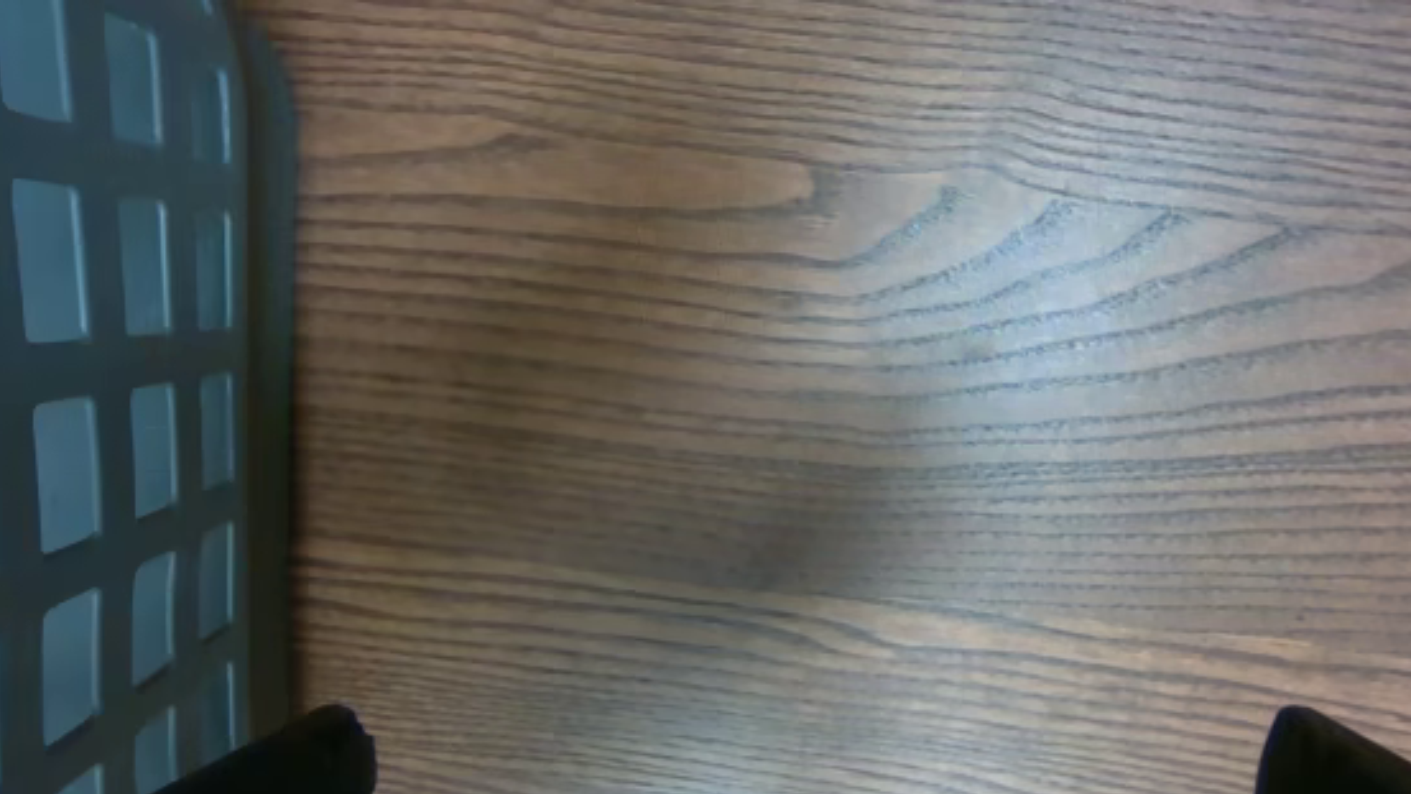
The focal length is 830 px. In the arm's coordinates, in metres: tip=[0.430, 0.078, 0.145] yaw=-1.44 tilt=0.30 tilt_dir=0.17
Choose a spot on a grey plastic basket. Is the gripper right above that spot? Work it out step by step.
Grey plastic basket: at (131, 88)
Where the gripper would land: (805, 494)
Error right in the image ≈ -0.126 m
Error up in the image ≈ 0.092 m
Image right, in the arm's axes = (cos(yaw), sin(yaw)) = (cos(-1.44), sin(-1.44)) = (0.130, -0.991)
Image up, in the arm's axes = (-sin(yaw), cos(yaw)) = (0.991, 0.130)
Move = error right × image right + error up × image up = -0.126 × (0.130, -0.991) + 0.092 × (0.991, 0.130) = (0.075, 0.137) m
Target = tip + move = (0.430, 0.078) + (0.075, 0.137) = (0.505, 0.215) m
Distance to move = √(0.075² + 0.137²) = 0.156 m
Lined up (within 0.02 m)? 0.156 ≥ 0.02, so no
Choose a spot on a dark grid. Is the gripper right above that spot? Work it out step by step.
Dark grid: at (70, 154)
Where the gripper would land: (805, 494)
Error right in the image ≈ -0.124 m
Error up in the image ≈ 0.077 m
Image right, in the arm's axes = (cos(yaw), sin(yaw)) = (cos(-1.44), sin(-1.44)) = (0.130, -0.991)
Image up, in the arm's axes = (-sin(yaw), cos(yaw)) = (0.991, 0.130)
Move = error right × image right + error up × image up = -0.124 × (0.130, -0.991) + 0.077 × (0.991, 0.130) = (0.060, 0.133) m
Target = tip + move = (0.430, 0.078) + (0.060, 0.133) = (0.490, 0.211) m
Distance to move = √(0.060² + 0.133²) = 0.146 m
Lined up (within 0.02 m)? 0.146 ≥ 0.02, so no
